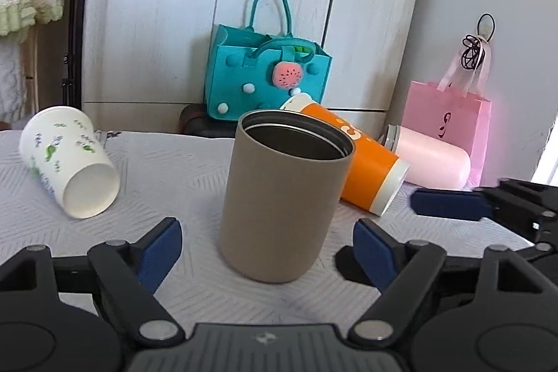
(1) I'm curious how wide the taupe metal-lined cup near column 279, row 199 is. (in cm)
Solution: 7.0 centimetres
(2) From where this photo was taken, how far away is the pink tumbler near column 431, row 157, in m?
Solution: 0.400 metres
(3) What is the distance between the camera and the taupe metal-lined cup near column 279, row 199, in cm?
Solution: 20.9 centimetres
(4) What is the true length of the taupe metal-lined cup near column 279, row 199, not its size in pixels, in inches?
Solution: 4.7 inches
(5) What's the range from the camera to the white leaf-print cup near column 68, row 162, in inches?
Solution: 9.6 inches
